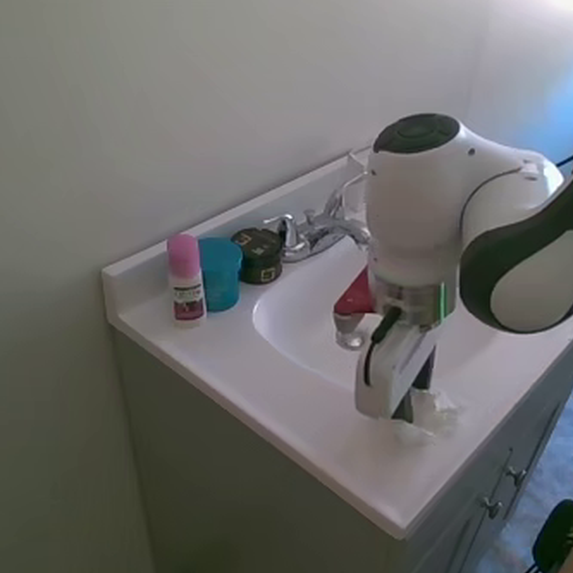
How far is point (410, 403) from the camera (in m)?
0.726
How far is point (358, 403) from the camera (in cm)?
64.2
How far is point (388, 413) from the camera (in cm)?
63.8
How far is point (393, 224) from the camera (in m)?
0.561
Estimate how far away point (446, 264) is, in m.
0.599
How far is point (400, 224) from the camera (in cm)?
55.8
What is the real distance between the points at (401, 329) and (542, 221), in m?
0.195
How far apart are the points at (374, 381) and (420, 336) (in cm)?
8.3
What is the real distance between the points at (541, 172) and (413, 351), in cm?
20.7
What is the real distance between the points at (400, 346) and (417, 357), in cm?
6.0
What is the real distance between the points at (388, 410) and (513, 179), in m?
0.237
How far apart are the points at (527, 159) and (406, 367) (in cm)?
21.9
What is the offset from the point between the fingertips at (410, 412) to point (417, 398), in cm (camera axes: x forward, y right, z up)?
1.0, 0.9, 1.5
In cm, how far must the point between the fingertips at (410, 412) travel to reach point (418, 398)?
2.0
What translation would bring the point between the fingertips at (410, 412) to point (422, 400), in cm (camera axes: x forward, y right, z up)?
0.8, 1.4, 1.3
